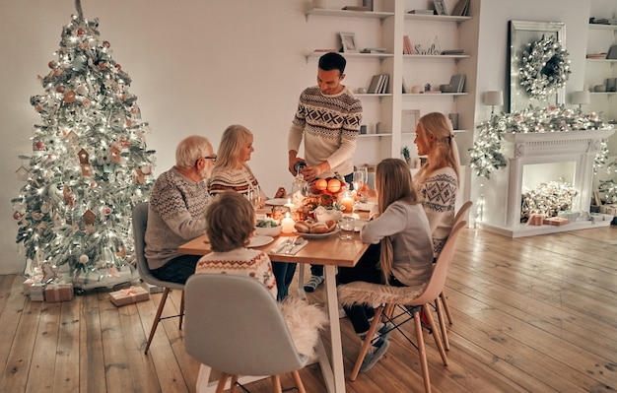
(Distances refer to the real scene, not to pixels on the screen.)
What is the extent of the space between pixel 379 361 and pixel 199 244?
1.19 meters

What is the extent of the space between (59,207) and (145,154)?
732mm

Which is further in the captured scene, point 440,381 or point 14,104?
point 14,104

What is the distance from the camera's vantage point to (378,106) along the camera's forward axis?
5.25m

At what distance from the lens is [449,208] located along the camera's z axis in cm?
246

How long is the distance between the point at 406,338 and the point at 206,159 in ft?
5.16

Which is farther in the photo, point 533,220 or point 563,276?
point 533,220

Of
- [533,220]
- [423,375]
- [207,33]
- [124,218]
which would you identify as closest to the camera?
[423,375]

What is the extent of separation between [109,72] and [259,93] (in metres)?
1.51

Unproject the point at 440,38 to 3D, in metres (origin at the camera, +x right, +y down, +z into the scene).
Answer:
(1.51, -1.81, 5.38)

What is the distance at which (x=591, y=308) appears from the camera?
3246mm

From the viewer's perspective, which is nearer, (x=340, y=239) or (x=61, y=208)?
(x=340, y=239)

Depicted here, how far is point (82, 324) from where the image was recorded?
3064mm

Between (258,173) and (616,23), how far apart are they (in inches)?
195

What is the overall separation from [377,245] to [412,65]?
125 inches

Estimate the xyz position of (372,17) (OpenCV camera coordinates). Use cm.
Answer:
(68, -191, 499)

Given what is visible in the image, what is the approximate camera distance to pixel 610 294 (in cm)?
350

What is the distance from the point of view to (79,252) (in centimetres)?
354

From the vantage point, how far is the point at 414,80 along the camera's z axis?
17.6ft

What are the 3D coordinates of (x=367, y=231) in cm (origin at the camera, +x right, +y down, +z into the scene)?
(27, 16, 214)

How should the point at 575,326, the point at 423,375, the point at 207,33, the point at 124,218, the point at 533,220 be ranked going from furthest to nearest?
the point at 533,220
the point at 207,33
the point at 124,218
the point at 575,326
the point at 423,375

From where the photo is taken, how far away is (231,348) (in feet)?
5.19

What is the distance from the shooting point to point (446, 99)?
5574 millimetres
